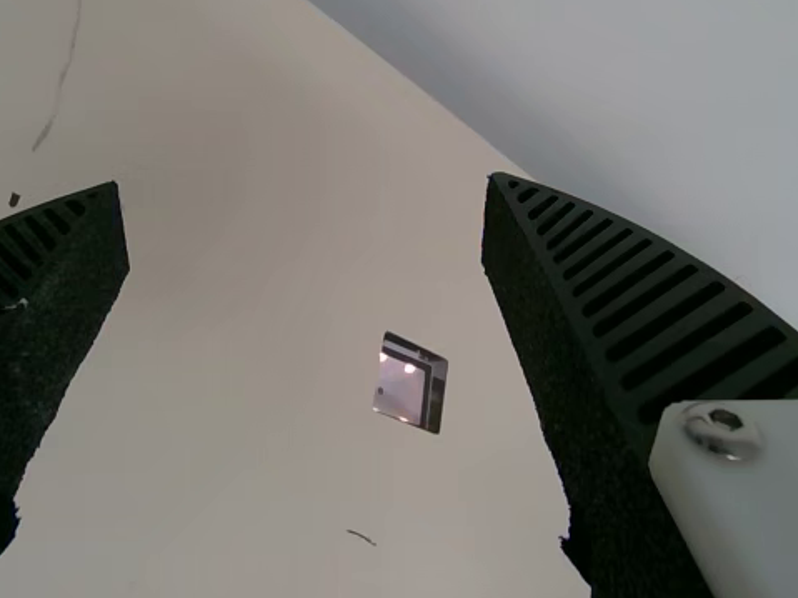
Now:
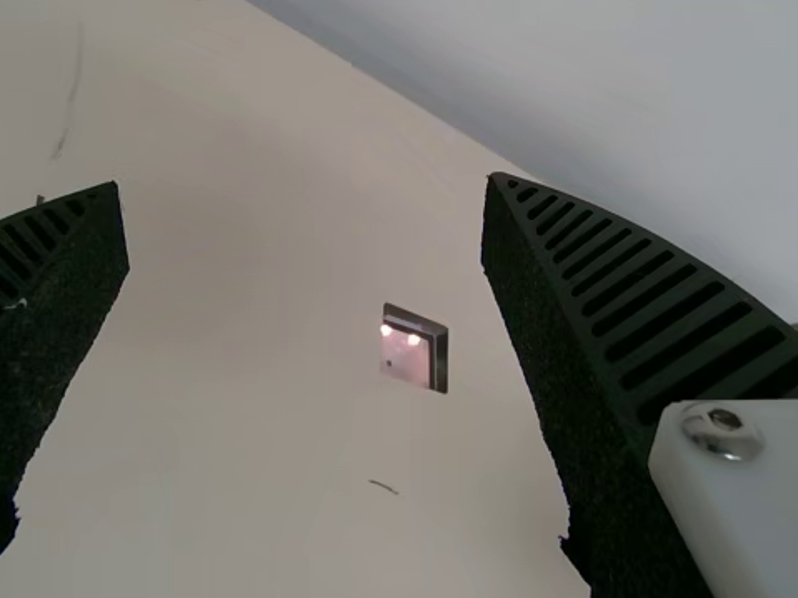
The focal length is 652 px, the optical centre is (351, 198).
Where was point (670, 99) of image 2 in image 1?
[713, 132]
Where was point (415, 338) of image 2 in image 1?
[411, 368]
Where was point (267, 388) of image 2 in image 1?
[250, 423]
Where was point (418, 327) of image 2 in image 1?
[416, 355]
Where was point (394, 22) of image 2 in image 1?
[430, 13]
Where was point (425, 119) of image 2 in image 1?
[450, 122]
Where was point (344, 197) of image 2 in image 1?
[354, 207]
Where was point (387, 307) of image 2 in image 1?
[387, 335]
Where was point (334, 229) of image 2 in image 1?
[340, 243]
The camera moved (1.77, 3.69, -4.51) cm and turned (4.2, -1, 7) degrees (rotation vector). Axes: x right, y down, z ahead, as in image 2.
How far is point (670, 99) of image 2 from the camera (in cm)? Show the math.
In image 1: (713, 132)
Lens distortion: small
Corrected for the turn = (713, 132) rotated by (-4.2, 1, -7) degrees = (717, 135)
Parallax in x = 717 − 670 = 47 px
Pixels from centre = 717 − 351 = 366 px
Depth = (focal length × move right − pixels from centre × move ahead) / parallax = (652 × 1.77 − 366 × (-4.51)) / 47 = (1154.04 − (-1650.66)) / 47 = 2804.7 / 47 = 59.7 cm
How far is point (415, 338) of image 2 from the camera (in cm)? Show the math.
In image 1: (411, 368)
Lens distortion: small
Corrected for the turn = (411, 368) rotated by (-4.2, 1, -7) degrees = (448, 411)
Parallax in y = 411 − 338 = 73 px
Pixels from centre = 411 − 198 = 213 px
Depth = (focal length × move down − pixels from centre × move ahead) / parallax = (652 × 3.69 − 213 × (-4.51)) / 73 = (2405.88 − (-960.63)) / 73 = 3366.51 / 73 = 46.1 cm
